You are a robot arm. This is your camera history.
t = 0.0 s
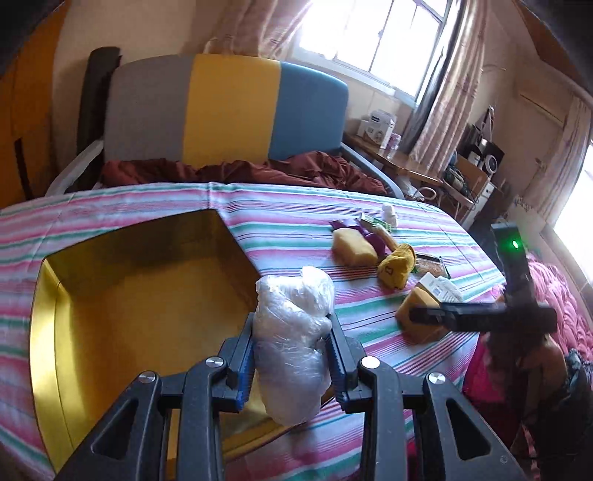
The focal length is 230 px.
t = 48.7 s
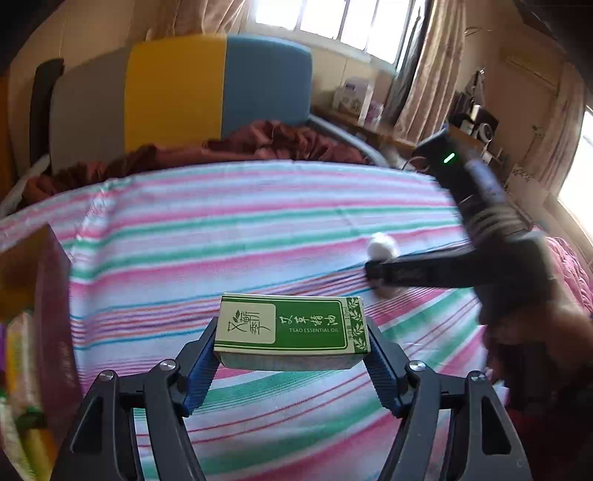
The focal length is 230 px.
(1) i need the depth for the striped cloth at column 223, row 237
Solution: Roughly 9.1 in.
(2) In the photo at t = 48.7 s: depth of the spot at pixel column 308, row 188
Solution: Roughly 13.4 in.
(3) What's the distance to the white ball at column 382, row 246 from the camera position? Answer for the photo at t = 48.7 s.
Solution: Roughly 8.7 in.
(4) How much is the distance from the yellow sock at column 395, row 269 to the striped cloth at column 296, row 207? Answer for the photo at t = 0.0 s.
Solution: Roughly 9.2 in.
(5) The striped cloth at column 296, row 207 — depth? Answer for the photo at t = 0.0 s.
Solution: Roughly 18.2 in.
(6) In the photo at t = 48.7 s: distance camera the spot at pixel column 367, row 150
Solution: Roughly 25.5 in.
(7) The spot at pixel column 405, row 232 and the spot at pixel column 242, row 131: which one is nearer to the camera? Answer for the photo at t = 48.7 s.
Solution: The spot at pixel column 405, row 232.
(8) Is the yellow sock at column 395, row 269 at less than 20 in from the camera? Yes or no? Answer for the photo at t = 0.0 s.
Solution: Yes.
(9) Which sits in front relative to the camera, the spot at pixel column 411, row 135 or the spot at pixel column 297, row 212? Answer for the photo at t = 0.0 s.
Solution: The spot at pixel column 297, row 212.
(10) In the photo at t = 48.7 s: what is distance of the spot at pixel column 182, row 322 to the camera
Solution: Roughly 6.1 in.
